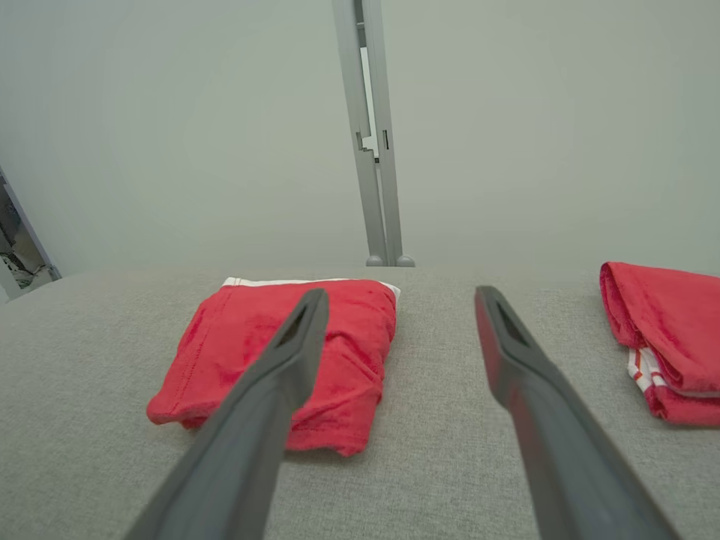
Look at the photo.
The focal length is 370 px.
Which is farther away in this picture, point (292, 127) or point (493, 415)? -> point (292, 127)
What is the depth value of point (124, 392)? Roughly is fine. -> 33 cm
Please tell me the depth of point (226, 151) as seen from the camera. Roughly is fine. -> 82 cm
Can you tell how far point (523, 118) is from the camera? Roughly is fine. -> 62 cm
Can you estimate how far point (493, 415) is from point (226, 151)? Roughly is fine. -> 77 cm
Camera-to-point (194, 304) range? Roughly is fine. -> 45 cm
